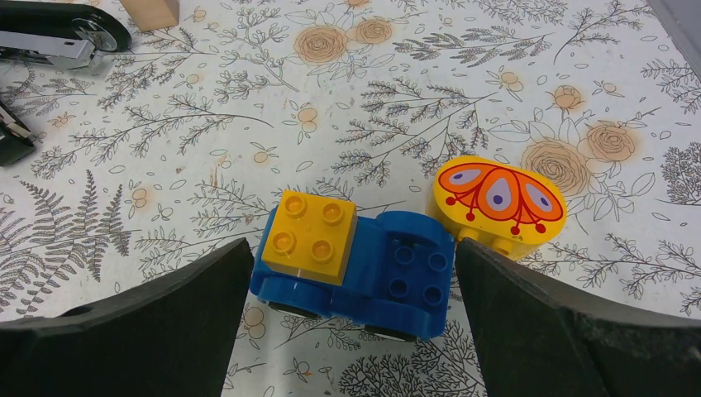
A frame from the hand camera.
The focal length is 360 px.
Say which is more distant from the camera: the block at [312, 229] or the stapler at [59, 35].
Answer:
stapler
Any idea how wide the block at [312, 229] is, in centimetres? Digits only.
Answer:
3.3
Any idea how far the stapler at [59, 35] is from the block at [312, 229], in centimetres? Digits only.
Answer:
26.1
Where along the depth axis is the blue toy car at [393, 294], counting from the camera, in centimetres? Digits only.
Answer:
16.5
